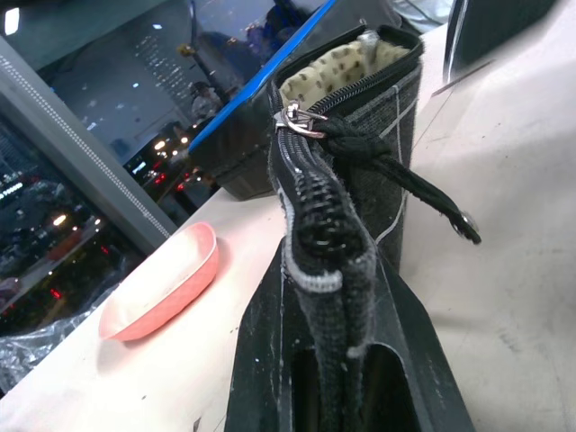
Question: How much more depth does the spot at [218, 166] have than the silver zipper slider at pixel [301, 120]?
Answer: 38.5 centimetres

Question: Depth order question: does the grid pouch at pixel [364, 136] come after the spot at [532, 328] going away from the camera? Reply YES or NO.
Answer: NO

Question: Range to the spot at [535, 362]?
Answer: 12.7 centimetres

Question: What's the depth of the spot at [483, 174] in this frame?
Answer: 22.8 centimetres

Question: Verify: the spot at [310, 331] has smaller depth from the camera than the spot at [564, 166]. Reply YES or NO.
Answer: YES

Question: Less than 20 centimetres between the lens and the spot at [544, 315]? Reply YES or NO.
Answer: YES

